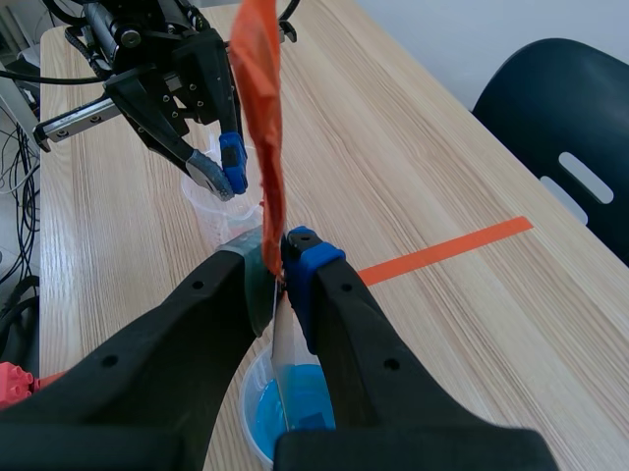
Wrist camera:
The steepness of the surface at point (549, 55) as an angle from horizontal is 53°.
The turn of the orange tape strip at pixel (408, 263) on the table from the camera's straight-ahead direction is 67°.
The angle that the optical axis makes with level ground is 54°.
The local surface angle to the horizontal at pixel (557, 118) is 75°.
